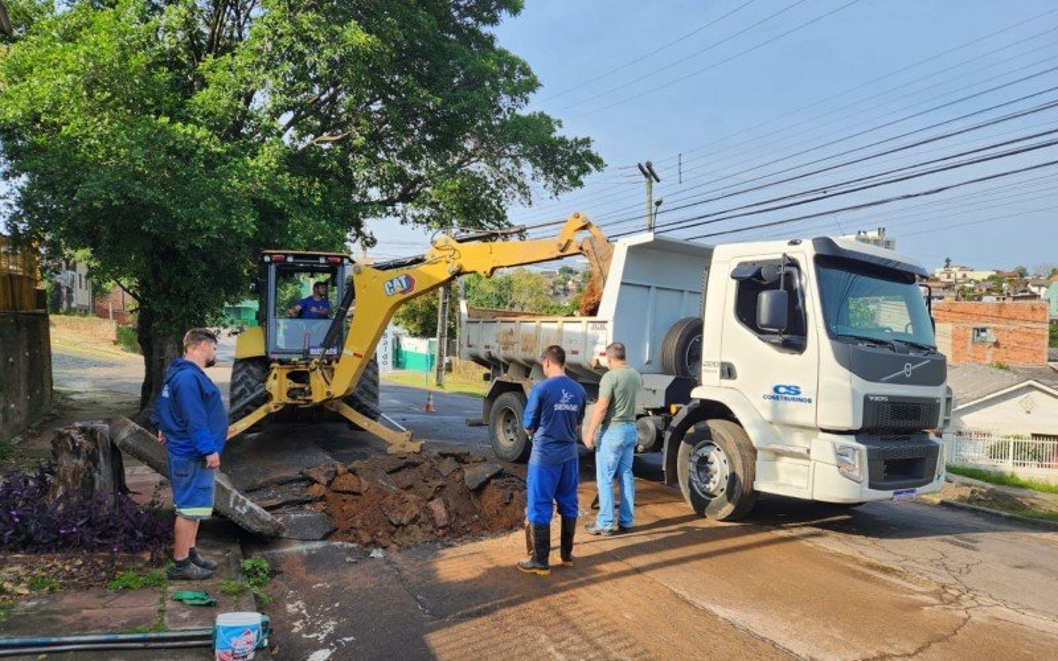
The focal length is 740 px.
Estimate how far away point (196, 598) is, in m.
4.617
